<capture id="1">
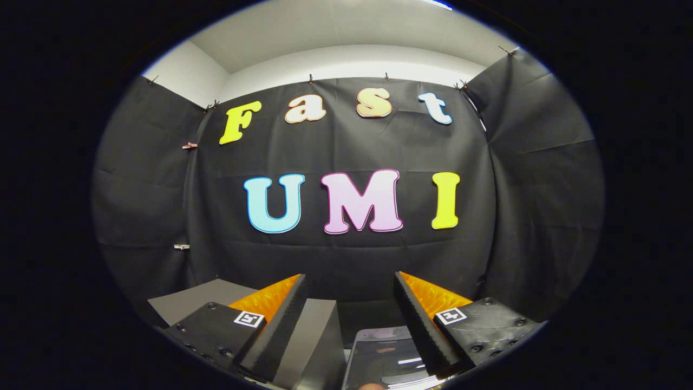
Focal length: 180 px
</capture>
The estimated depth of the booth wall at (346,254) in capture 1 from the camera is 77.0 centimeters.
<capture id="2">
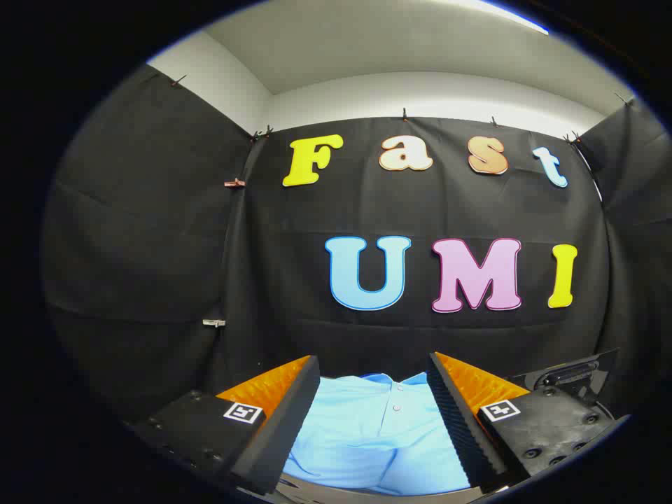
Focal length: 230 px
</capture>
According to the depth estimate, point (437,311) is 74.5 centimeters from the camera.
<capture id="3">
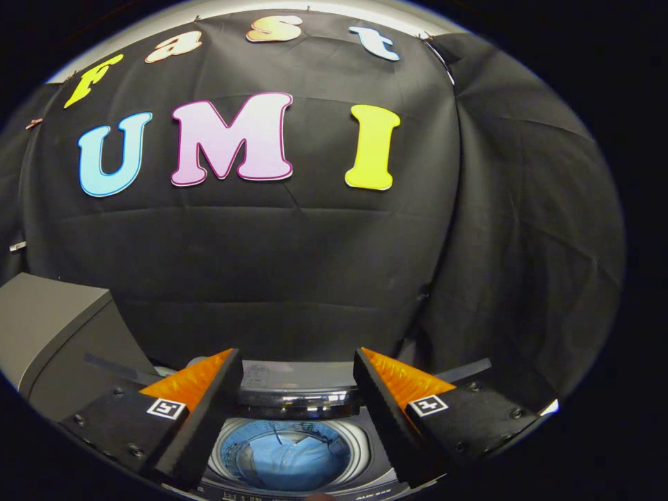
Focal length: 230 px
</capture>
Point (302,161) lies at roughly 57.0 centimeters from the camera.
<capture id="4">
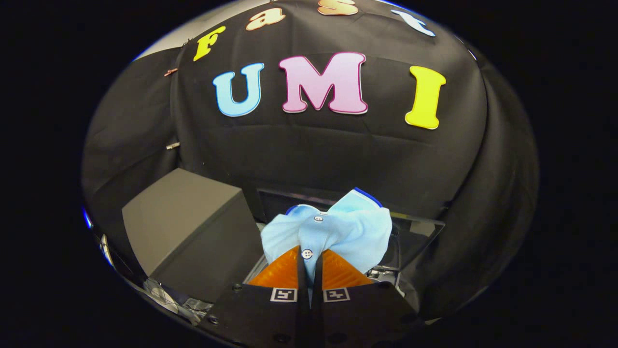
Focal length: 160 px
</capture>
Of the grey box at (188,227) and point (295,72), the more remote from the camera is point (295,72).
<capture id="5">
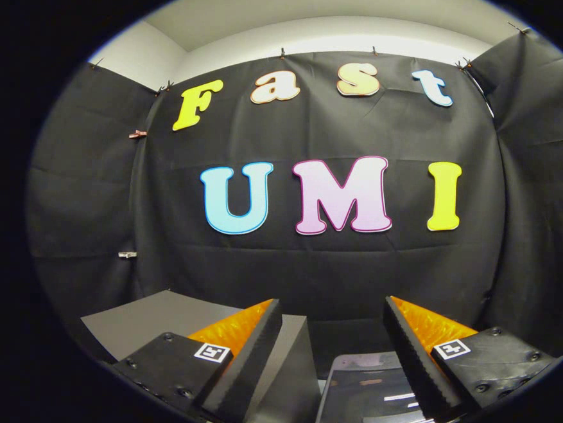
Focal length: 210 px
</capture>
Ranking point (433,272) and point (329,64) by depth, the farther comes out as point (329,64).
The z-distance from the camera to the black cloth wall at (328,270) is 73.1 centimeters.
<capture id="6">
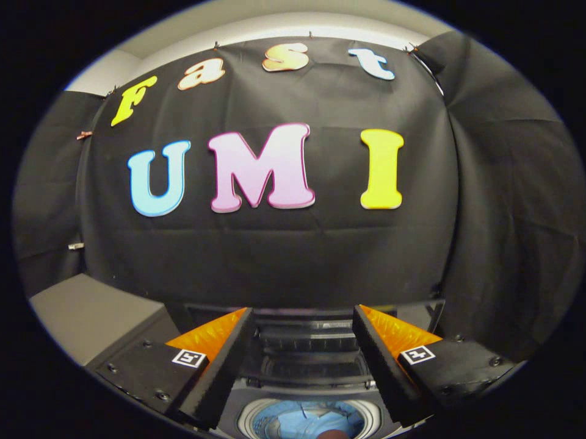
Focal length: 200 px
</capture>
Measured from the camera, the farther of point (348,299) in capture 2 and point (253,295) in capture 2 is point (253,295) in capture 2.
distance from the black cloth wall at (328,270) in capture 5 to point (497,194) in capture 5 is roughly 82.5 centimeters
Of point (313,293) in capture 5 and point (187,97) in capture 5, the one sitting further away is point (187,97) in capture 5.
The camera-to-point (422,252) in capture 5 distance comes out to 63.3 centimeters.
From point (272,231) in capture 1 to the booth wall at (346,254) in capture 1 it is 38.2 centimeters.
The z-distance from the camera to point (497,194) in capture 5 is 52.5 centimeters.
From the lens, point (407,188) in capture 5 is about 66.1 centimeters away.
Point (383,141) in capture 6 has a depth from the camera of 58.9 centimeters.
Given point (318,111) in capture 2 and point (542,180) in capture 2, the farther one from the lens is point (318,111) in capture 2.
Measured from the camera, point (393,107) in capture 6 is 56.7 centimeters away.
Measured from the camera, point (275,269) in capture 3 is 65.0 centimeters away.
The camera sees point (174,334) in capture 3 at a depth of 63.0 centimeters.
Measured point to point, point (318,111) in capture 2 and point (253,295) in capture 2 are 123.6 centimeters apart.
